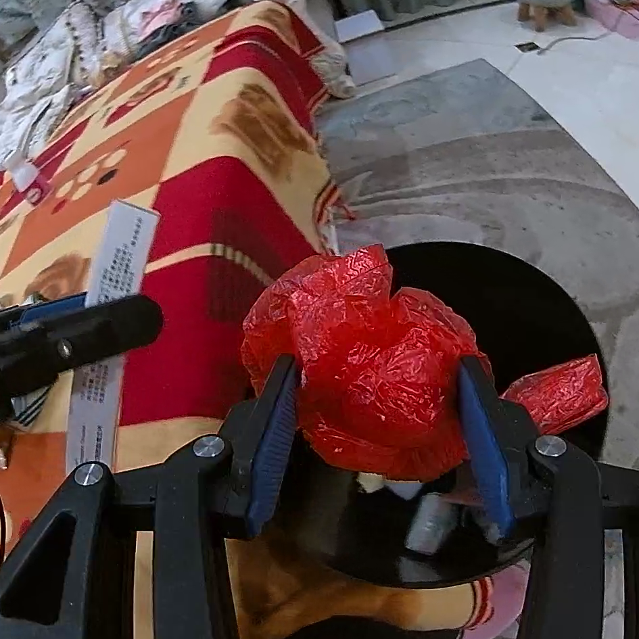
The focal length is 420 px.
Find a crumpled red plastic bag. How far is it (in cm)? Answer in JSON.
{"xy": [374, 362], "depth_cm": 10.6}
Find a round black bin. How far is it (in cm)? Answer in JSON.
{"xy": [537, 322], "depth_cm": 23.4}
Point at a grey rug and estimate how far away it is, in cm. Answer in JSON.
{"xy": [470, 159], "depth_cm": 101.9}
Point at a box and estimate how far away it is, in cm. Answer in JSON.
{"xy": [118, 274], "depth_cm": 13.1}
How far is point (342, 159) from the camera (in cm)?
117.1
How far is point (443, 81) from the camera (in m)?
1.307
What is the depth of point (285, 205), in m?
0.468
